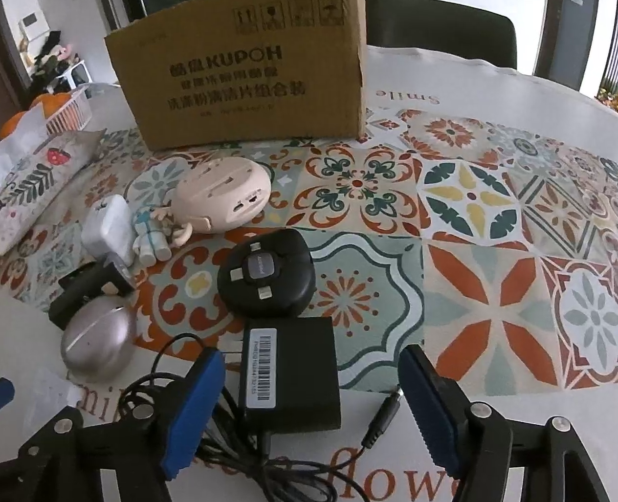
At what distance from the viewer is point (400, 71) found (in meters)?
0.39

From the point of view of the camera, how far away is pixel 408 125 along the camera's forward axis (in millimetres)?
278

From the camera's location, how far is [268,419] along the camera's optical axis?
10.5cm

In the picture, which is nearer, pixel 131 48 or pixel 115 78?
pixel 131 48

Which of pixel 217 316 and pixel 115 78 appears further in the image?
pixel 115 78

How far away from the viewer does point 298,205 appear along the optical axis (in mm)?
219

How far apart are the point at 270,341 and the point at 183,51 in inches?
9.40

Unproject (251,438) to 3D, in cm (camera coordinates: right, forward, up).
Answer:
(-2.4, 10.7, -7.8)

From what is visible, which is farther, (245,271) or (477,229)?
(477,229)

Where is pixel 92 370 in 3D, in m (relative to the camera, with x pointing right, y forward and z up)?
(-0.126, 0.132, -0.067)

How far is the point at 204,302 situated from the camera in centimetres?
17.7

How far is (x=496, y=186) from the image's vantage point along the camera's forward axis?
8.48 inches

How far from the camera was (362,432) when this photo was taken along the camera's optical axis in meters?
0.12

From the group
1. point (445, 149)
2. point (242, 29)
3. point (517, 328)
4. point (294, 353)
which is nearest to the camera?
point (294, 353)

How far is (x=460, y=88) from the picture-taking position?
1.126ft

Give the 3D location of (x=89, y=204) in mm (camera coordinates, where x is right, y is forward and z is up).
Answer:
(-242, 267, 57)

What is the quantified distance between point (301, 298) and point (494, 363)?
112mm

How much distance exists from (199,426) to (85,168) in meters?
0.41

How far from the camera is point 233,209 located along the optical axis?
18.2 centimetres

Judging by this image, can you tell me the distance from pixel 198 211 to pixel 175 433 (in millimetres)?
140

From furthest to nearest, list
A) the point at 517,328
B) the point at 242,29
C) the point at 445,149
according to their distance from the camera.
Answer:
the point at 445,149 → the point at 242,29 → the point at 517,328

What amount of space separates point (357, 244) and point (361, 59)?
0.15 m

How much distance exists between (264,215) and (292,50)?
0.436 ft
